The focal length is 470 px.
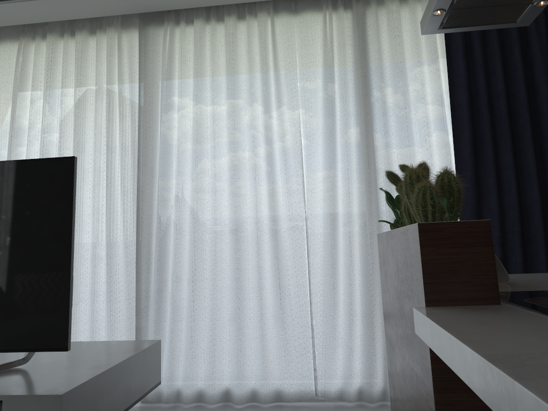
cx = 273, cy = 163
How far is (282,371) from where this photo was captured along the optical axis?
283 centimetres

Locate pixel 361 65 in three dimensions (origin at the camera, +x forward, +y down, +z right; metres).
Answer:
(3.06, -0.63, 0.57)

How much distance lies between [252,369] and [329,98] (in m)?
1.74

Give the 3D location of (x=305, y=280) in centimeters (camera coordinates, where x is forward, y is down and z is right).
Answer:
(290, 72, 20)

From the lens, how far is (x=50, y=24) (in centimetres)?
344

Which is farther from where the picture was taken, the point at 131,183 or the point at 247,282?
the point at 131,183

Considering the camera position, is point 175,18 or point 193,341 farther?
point 175,18

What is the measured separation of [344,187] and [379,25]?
1117mm

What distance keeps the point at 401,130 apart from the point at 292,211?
85 cm

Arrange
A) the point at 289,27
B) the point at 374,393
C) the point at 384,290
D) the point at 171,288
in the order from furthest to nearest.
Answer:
the point at 289,27
the point at 171,288
the point at 374,393
the point at 384,290

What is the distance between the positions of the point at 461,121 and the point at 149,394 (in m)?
2.54

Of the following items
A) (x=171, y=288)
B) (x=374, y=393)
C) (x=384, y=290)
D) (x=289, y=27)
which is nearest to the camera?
(x=384, y=290)

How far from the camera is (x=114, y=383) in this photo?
1789 millimetres

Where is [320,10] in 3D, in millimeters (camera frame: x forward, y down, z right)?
(3219, -1041, 315)

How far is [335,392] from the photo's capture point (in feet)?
9.11

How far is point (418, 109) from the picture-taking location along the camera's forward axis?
3031 millimetres

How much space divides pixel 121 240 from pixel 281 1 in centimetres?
194

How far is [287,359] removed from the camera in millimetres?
2818

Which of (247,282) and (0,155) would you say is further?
(0,155)

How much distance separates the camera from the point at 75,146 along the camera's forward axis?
3.21 meters

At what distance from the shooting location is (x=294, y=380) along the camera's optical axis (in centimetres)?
281

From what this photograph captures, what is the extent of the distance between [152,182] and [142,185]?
0.07 m

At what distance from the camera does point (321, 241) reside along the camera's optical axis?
9.74 ft
